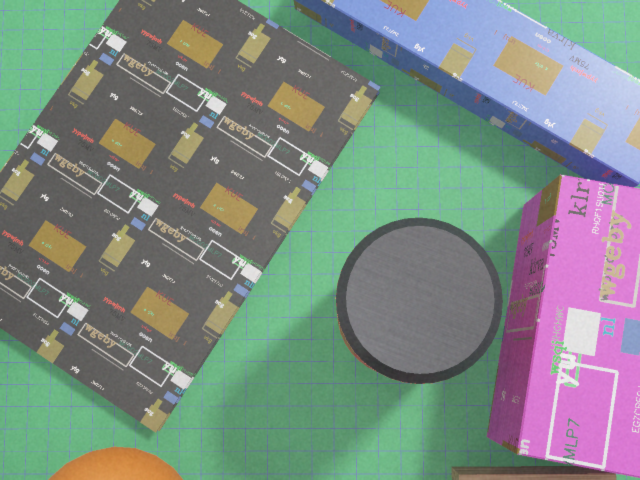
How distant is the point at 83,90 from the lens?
1.524 feet

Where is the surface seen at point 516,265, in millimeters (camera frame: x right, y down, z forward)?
(103, 13, 447)

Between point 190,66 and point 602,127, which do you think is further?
point 190,66

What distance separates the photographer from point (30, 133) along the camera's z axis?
1.516ft

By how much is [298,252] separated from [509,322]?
117mm

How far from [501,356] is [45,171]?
262 millimetres

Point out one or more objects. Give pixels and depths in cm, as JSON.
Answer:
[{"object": "can", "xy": [418, 301], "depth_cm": 33.3}]

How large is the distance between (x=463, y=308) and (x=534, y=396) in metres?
0.07

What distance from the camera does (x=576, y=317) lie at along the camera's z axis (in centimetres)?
37.2

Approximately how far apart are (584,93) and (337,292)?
7.24 inches

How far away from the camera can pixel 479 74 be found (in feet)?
1.42

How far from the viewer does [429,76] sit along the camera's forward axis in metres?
0.45

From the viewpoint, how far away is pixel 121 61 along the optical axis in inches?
18.36

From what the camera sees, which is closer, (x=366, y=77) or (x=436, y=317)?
(x=436, y=317)

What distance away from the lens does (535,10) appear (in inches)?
18.67

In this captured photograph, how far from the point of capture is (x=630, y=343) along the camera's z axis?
37.0 cm

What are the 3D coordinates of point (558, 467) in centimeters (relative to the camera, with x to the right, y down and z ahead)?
(12.2, 11.7, 43.5)
